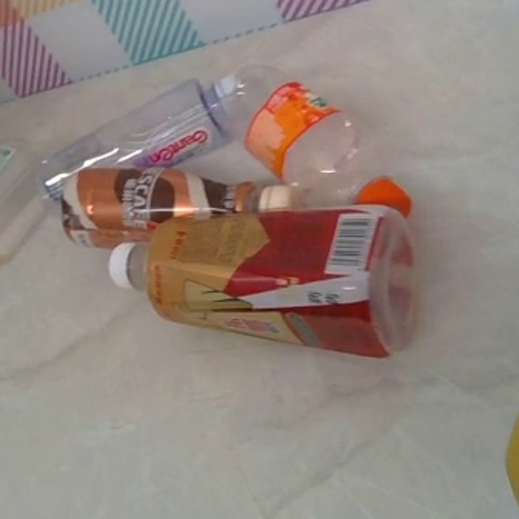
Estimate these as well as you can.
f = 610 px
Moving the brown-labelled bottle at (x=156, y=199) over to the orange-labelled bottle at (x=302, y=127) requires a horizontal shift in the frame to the right.
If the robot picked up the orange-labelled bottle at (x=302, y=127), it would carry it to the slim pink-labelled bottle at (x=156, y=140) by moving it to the left in the frame.
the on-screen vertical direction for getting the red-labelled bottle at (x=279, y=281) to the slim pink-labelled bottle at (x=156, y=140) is up
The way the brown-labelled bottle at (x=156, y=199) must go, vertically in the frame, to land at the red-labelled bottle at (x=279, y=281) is down.
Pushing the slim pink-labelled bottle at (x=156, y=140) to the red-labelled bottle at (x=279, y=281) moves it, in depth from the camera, closer
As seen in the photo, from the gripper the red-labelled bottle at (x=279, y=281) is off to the right.
